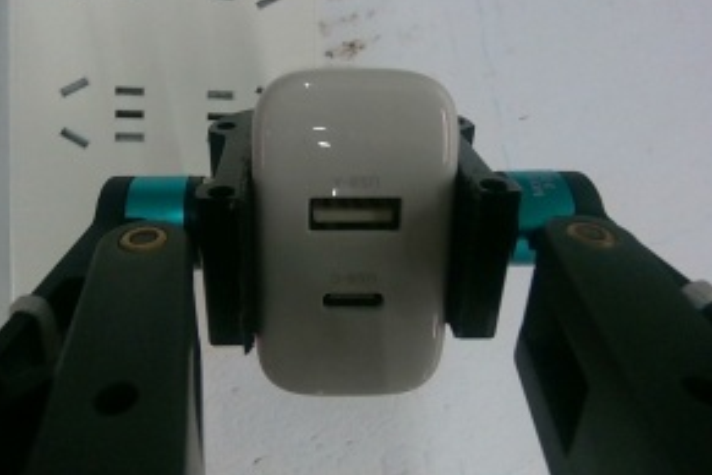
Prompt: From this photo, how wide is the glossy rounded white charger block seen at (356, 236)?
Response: 1.2 in.

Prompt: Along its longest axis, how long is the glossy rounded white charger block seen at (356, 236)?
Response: 2.3 in.

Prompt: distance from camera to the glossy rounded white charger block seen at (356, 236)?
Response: 3.5 in.

